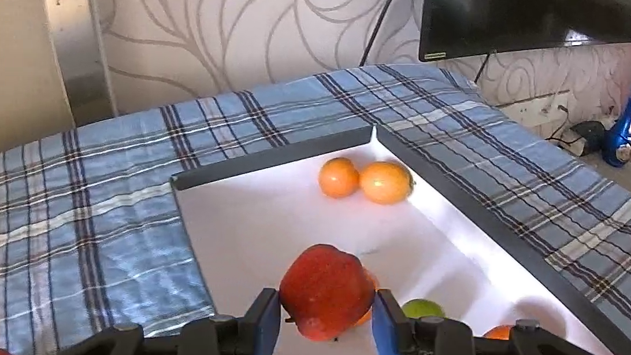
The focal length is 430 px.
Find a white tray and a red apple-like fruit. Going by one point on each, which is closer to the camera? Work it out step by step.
White tray: at (242, 217), depth ≈ 31.2 cm
Red apple-like fruit: at (325, 292), depth ≈ 14.0 cm
Depths: 14.0 < 31.2
Answer: red apple-like fruit
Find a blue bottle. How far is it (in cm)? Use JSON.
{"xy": [627, 124], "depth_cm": 100.7}
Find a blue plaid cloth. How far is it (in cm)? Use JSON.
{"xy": [40, 211], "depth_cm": 31.9}
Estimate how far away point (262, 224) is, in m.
0.309
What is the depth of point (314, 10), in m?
0.596
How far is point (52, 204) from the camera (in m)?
0.327
